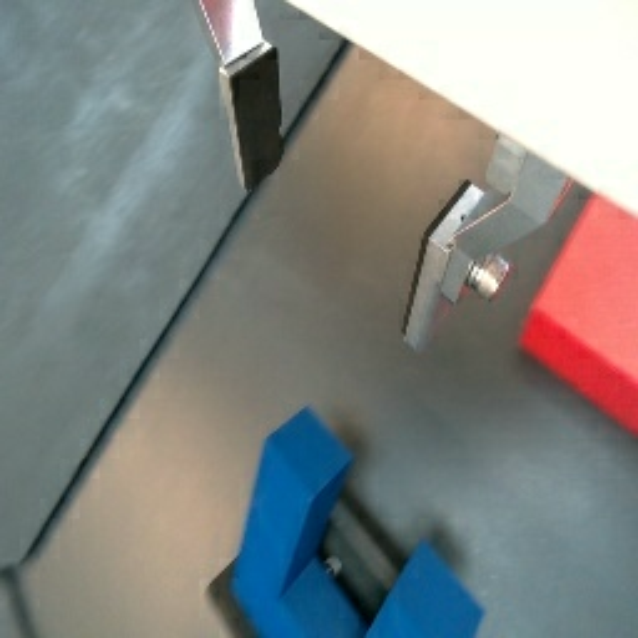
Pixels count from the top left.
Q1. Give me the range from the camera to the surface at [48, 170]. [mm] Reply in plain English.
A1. From the lens, the surface at [48, 170] is about 286 millimeters away.

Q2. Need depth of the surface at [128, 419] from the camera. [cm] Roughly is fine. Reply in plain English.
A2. The distance between the lens and the surface at [128, 419] is 32 centimeters.

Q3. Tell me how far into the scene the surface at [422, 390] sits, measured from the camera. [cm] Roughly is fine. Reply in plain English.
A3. The distance between the lens and the surface at [422, 390] is 25 centimeters.

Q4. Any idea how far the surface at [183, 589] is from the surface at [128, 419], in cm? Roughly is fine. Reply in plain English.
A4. Taking depth into account, the surface at [183, 589] and the surface at [128, 419] are 11 centimeters apart.

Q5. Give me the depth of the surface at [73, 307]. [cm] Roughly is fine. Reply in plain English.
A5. The estimated depth of the surface at [73, 307] from the camera is 30 centimeters.

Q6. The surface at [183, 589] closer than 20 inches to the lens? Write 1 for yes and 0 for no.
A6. 1

